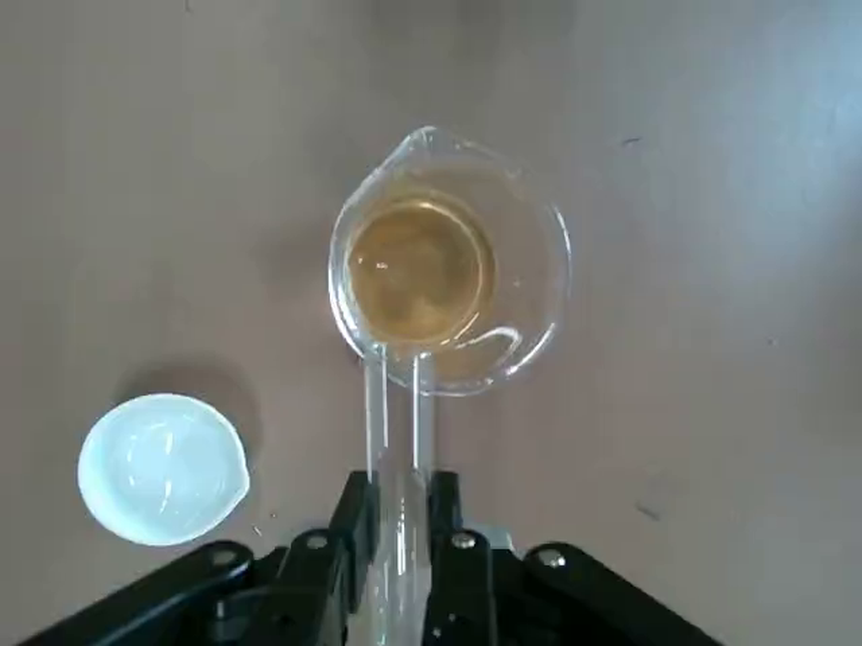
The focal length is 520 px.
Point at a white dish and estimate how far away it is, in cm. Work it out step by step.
Position in the image: (162, 467)
Endpoints: (104, 526), (218, 412)
Size in the image = sqrt((218 - 104)**2 + (526 - 412)**2) = 161 px
True size ~ 6.7 cm
Distance from the camera = focal length * true size / size in the image = 520 * 6.7 / 161 = 21.6 cm
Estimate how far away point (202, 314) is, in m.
0.241
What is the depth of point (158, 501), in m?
0.226
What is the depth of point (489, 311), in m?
0.255
